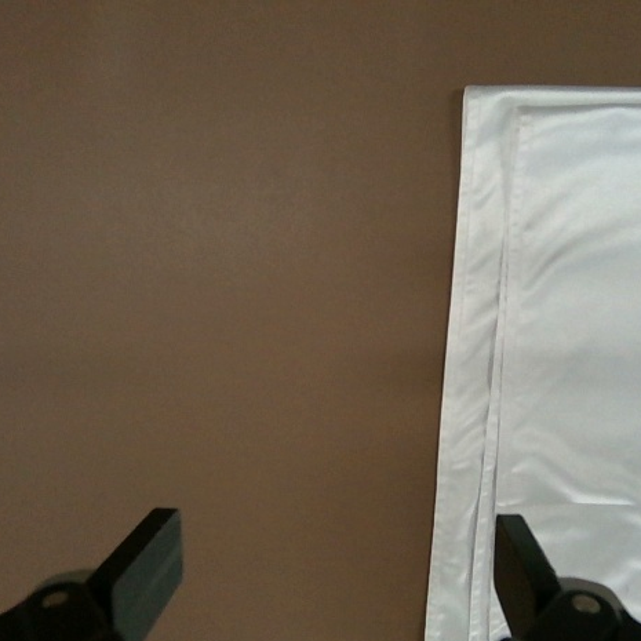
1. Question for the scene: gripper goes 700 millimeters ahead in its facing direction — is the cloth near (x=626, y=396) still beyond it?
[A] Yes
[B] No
[B] No
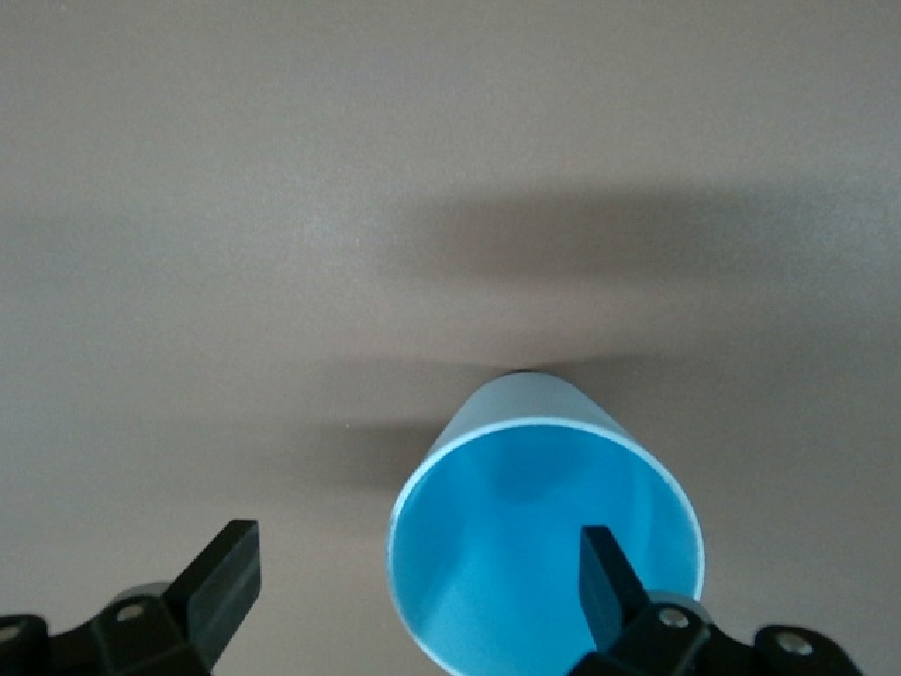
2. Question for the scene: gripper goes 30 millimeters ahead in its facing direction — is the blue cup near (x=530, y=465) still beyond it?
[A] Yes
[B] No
[A] Yes
